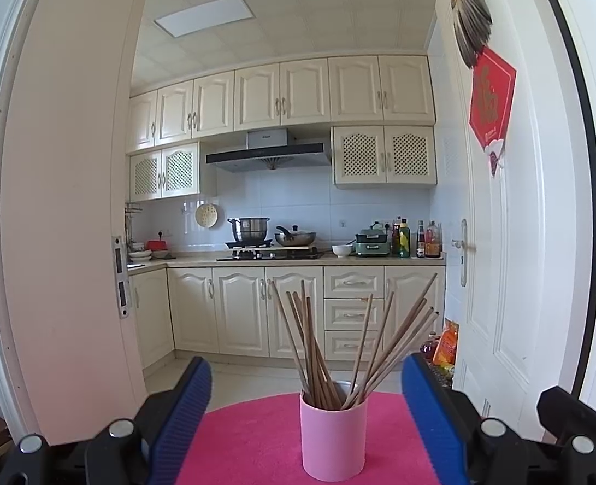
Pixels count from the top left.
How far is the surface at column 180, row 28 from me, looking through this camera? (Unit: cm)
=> 176 cm.
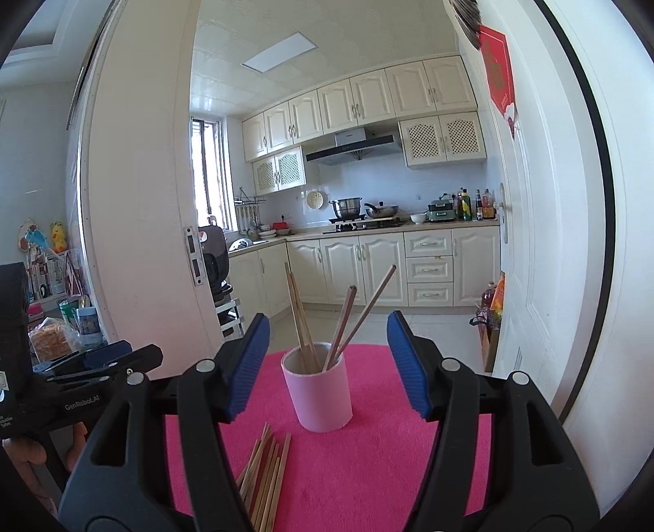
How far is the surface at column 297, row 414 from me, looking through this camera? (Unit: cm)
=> 29 cm.
